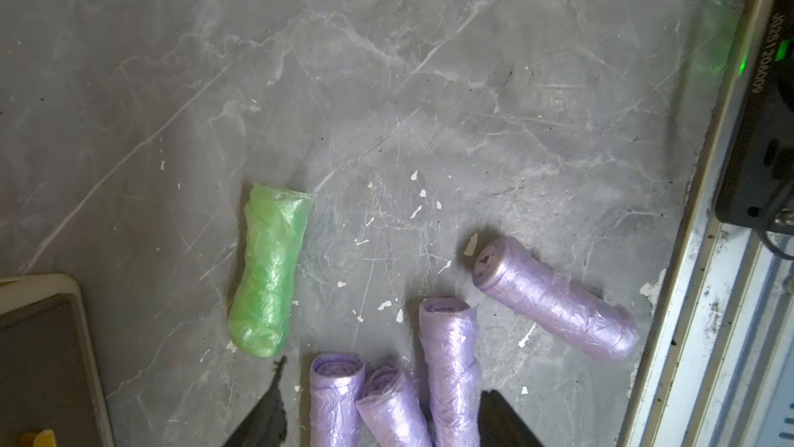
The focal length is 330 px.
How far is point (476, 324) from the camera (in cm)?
21.4
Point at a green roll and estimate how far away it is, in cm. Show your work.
Location: (276, 208)
Edges: (250, 353), (282, 188)
Apparent size = √((282 − 250)² + (353 − 188)²) = 168 px
Physical size ≈ 10.1 cm
Distance from the camera = focal length × physical size ÷ apparent size = 330 × 10.1 ÷ 168 = 19.8 cm
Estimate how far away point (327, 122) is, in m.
0.22
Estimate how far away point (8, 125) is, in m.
0.23
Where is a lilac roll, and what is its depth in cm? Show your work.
Location: (592, 324)
Edges: (541, 325), (569, 280)
Apparent size = √((569 − 541)² + (325 − 280)²) = 53 px
Physical size ≈ 3.1 cm
Distance from the camera = focal length × physical size ÷ apparent size = 330 × 3.1 ÷ 53 = 19.3 cm
